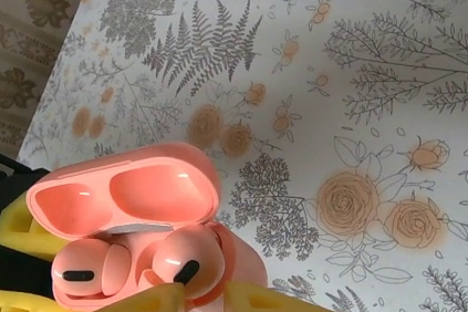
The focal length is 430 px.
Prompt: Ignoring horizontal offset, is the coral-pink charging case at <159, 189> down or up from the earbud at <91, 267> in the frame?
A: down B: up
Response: B

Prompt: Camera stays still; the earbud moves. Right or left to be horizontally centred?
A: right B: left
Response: A

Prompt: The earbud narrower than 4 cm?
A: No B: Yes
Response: B

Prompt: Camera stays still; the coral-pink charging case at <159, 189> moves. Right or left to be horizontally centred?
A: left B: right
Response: B

